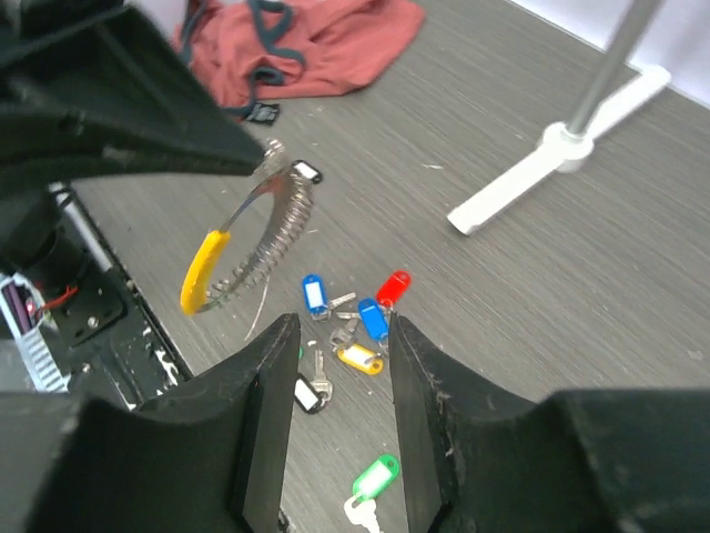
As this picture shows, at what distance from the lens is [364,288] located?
1.571 ft

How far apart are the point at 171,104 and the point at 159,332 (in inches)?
14.08

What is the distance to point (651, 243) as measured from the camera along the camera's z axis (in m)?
0.476

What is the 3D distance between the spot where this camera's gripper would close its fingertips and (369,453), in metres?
0.293

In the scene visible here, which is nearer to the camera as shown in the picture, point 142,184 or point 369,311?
point 369,311

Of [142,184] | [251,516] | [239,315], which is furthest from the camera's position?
[142,184]

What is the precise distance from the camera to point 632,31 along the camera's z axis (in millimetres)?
384

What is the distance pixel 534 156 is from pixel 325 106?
0.944 ft

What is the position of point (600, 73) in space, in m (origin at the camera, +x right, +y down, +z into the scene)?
(0.251, -0.197, 0.429)

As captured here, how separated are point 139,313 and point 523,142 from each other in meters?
0.510

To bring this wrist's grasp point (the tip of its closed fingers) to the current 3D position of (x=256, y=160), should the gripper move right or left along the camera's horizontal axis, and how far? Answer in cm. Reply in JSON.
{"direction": "left", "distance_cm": 4.0}

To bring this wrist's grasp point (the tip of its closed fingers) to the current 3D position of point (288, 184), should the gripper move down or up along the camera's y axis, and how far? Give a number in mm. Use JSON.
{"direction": "up", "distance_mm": 62}

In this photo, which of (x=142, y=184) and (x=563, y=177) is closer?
(x=563, y=177)

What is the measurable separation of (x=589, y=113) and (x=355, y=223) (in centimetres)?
28.2

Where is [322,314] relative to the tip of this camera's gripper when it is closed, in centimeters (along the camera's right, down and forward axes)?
(-2.6, 2.8, 31.6)

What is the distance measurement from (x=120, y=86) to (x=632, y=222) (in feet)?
1.714

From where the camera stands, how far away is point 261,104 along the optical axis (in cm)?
61.7

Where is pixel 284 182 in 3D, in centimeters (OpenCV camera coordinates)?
(-3.3, -4.5, 22.2)

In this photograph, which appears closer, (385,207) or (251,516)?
(251,516)

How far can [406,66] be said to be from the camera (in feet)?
2.092

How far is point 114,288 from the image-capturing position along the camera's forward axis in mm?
498

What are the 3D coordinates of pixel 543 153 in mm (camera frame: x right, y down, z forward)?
(231, -140, 515)

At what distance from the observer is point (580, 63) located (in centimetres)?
61.3

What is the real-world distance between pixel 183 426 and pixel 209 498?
0.022 meters

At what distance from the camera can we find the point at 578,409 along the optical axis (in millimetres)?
34

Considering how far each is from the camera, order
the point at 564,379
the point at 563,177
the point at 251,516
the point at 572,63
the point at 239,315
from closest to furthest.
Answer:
the point at 251,516, the point at 564,379, the point at 239,315, the point at 563,177, the point at 572,63

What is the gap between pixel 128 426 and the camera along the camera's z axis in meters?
0.041
